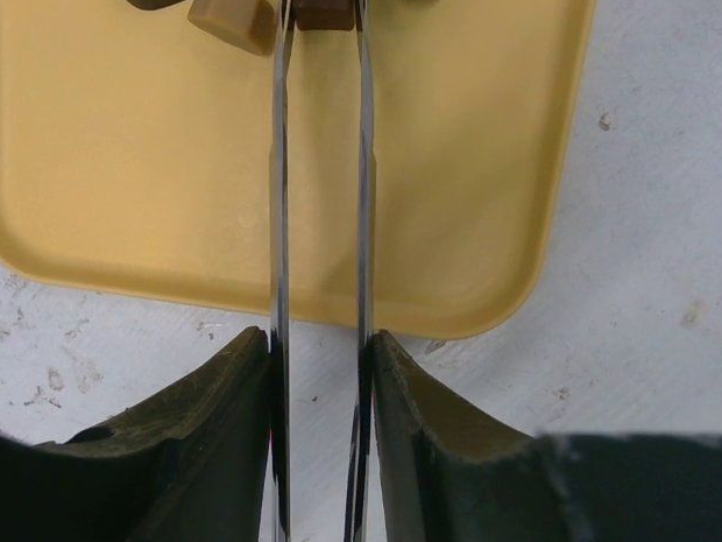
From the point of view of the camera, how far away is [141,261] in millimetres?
200

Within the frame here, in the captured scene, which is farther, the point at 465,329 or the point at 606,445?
the point at 465,329

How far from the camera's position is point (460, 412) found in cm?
8.5

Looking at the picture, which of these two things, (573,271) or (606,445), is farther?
(573,271)

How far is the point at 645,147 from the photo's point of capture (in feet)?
0.62

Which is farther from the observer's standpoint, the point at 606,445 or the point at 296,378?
the point at 296,378

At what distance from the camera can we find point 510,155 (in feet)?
0.62

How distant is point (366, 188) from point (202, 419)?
12.9 cm

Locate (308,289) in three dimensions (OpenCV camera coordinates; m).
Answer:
(-0.021, 0.007, 0.200)

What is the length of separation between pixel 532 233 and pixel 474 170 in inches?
1.25

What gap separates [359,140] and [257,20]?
0.175 feet

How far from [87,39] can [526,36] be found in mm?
162

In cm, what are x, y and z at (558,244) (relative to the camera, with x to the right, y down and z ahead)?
(7.5, -1.0, 19.5)

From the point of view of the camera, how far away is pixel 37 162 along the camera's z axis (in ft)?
0.64

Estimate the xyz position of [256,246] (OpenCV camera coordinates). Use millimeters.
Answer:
(-41, -10, 198)

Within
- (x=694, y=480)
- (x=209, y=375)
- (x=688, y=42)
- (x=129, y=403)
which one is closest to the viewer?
(x=694, y=480)

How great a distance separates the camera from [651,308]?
198 mm

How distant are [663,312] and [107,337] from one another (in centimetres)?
22.5

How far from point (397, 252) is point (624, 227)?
85 millimetres

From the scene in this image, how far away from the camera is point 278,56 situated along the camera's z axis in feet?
0.59

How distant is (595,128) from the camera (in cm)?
18.7

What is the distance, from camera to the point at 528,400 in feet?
0.68

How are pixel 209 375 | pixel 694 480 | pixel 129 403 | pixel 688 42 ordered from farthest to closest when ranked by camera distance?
pixel 129 403 → pixel 688 42 → pixel 209 375 → pixel 694 480
